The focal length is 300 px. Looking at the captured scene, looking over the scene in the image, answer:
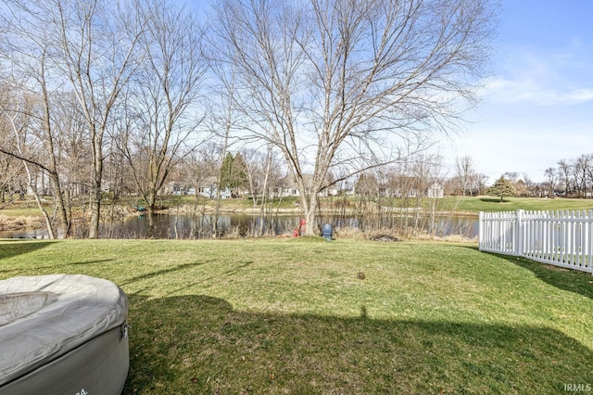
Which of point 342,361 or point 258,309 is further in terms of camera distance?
point 258,309

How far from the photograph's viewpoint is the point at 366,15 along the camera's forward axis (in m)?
8.99

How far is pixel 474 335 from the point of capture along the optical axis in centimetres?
296

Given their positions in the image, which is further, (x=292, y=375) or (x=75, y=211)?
(x=75, y=211)

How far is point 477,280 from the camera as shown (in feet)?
15.4

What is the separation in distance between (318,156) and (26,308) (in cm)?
931

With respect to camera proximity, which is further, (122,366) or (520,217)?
(520,217)

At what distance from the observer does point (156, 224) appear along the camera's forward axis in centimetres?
1780

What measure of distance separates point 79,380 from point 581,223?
286 inches

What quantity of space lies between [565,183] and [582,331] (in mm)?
79950

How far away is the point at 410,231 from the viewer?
48.4 feet

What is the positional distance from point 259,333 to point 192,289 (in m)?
1.53

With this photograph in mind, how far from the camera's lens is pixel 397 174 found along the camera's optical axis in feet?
53.4

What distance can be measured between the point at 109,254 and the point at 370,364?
5777 mm

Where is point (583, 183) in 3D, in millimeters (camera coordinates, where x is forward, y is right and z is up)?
(59031, 56637, 2836)

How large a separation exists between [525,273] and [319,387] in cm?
483

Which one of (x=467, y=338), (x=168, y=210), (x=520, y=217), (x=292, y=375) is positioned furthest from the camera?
(x=168, y=210)

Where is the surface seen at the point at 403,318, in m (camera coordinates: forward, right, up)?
(3.29, 1.18, -1.33)

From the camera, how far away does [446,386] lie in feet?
7.30

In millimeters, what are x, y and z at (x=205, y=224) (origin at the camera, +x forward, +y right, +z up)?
(18625, -5687, -1703)

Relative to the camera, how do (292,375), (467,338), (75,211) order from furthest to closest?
(75,211)
(467,338)
(292,375)

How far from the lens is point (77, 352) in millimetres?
1406

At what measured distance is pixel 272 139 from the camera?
10.5 metres
